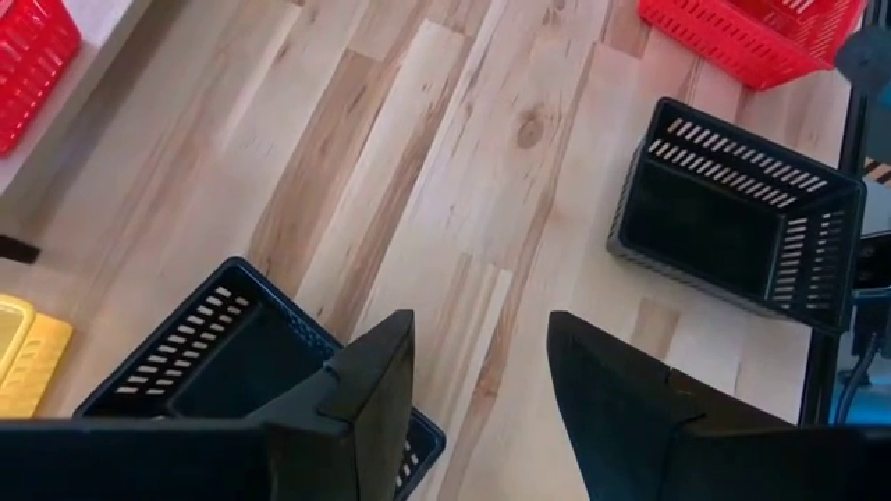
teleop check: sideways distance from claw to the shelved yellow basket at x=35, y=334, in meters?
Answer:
Left: 0.229 meters
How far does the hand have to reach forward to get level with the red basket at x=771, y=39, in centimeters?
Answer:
26.3 centimeters
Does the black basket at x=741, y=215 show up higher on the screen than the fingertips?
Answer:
Yes
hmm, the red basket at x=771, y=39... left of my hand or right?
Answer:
Right
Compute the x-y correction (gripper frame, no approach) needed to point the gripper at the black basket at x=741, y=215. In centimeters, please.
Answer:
Right: 21.9 centimeters; down: 3.5 centimeters
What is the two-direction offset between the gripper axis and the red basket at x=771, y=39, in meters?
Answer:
Right: 0.224 meters; up: 0.092 meters
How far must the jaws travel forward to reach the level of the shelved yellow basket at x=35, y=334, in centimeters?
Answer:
11.0 centimeters
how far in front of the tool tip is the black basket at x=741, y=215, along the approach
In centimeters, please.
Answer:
24.7 centimeters
